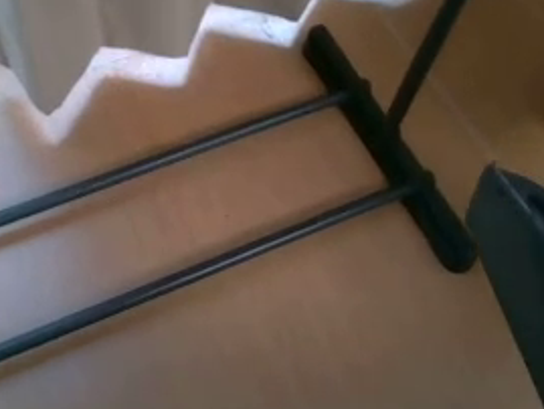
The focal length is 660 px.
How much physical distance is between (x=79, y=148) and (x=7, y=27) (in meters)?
0.190

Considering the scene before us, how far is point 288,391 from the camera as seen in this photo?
2.461 ft

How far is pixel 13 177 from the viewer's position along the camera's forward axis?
0.829 metres

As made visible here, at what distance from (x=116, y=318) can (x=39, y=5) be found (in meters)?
0.373

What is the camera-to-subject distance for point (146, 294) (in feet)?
2.499

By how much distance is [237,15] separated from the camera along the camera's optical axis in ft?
3.305

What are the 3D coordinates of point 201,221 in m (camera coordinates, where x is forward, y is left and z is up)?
(0.837, 0.094, -0.021)

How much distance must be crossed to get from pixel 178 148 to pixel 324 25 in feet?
0.958

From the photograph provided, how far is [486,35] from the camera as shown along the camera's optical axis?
1068 mm

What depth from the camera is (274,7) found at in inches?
37.95

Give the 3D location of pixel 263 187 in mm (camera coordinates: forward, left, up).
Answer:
(876, 15, 23)

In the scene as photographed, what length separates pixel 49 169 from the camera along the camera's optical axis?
33.17 inches

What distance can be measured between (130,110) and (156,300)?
0.932ft

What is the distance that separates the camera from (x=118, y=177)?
833 mm

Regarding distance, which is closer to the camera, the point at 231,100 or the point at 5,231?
the point at 5,231

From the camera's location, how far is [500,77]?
102.7 centimetres

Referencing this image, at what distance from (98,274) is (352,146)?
38.5 cm

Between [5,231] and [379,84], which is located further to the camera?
[379,84]

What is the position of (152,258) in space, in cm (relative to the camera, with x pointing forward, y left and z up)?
(80.3, 15.0, -6.5)

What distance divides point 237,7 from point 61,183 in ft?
1.198
